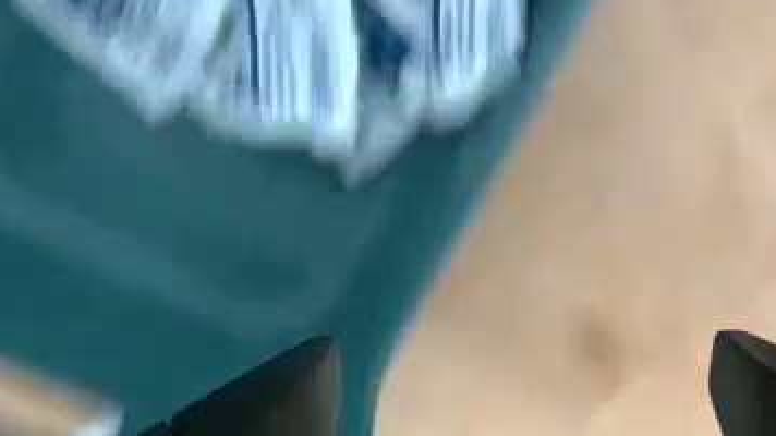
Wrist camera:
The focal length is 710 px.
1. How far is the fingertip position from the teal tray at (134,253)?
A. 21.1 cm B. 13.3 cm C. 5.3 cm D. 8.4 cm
B. 13.3 cm
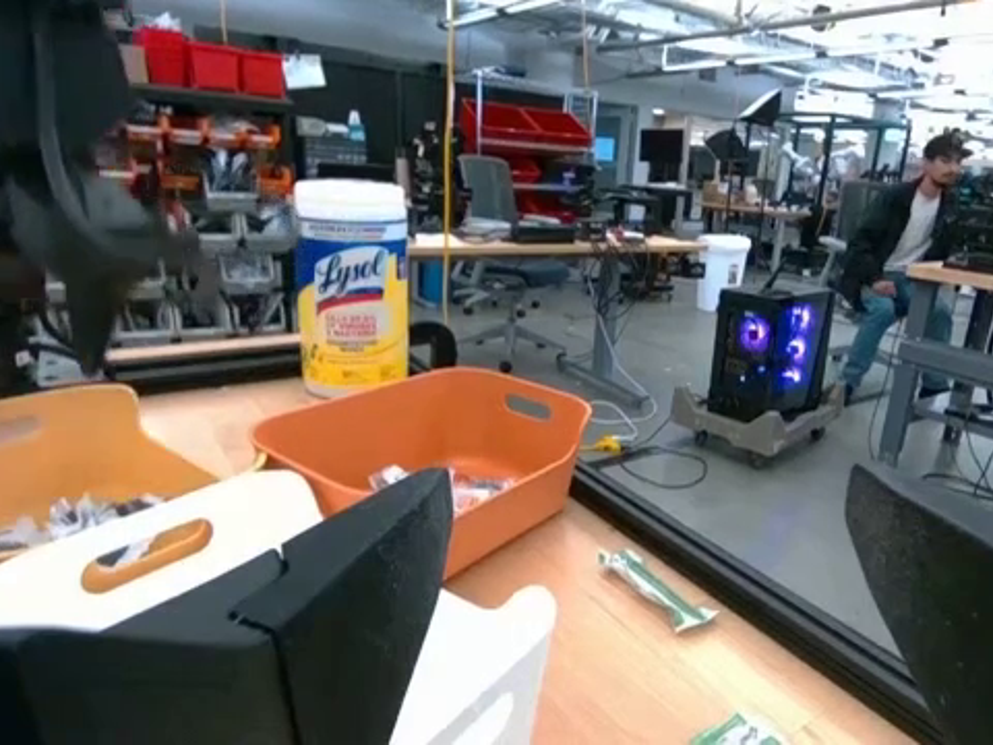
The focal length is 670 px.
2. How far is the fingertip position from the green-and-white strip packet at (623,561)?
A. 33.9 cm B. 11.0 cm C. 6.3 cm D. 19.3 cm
A. 33.9 cm
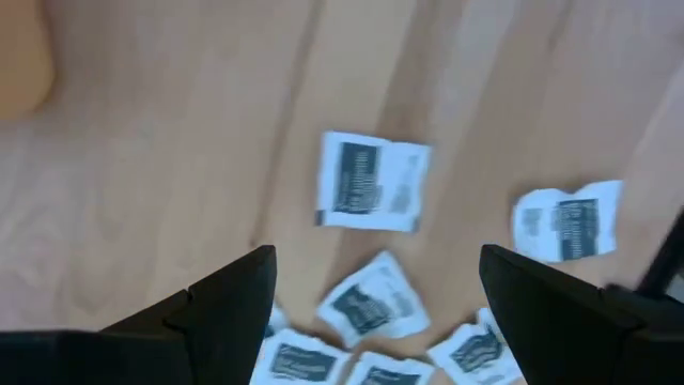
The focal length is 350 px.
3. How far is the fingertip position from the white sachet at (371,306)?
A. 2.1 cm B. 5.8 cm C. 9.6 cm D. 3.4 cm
C. 9.6 cm
